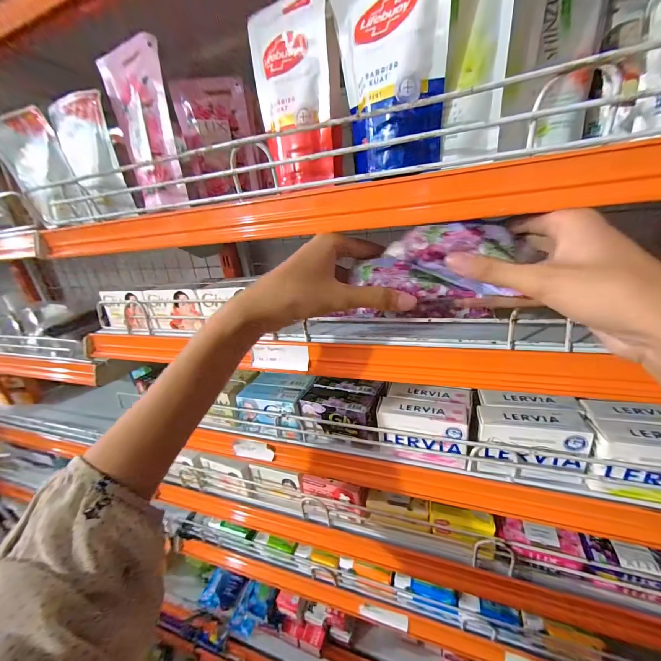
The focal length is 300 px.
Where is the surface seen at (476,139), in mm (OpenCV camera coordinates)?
(113, -147, 229)

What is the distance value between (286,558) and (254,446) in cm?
25.9

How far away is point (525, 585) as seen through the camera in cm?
37.3

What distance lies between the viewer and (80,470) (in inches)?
7.88

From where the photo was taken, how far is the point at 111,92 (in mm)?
318

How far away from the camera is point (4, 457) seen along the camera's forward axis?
2.773 ft

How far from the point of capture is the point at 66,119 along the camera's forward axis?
329 millimetres

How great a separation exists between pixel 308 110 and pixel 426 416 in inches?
12.32

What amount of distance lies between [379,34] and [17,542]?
42.6cm

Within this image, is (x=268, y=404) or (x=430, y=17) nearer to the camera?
(x=430, y=17)

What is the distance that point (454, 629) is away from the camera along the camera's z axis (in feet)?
1.457

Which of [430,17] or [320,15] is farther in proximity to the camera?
[320,15]

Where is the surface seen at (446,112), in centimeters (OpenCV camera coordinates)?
(8.5, -16.1, 21.9)

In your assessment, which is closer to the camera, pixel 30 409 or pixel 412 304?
pixel 412 304

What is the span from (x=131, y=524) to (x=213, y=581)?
61.7cm

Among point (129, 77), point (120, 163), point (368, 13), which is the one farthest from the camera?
point (120, 163)

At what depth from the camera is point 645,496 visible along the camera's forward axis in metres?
0.269

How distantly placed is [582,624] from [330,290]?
53.1 centimetres

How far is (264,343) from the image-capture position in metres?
0.340

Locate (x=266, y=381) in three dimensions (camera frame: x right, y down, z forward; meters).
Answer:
(-0.093, 0.075, 0.435)

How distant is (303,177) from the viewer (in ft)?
0.907

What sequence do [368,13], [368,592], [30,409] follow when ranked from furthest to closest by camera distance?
1. [30,409]
2. [368,592]
3. [368,13]

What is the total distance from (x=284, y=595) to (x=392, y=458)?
1.476 ft
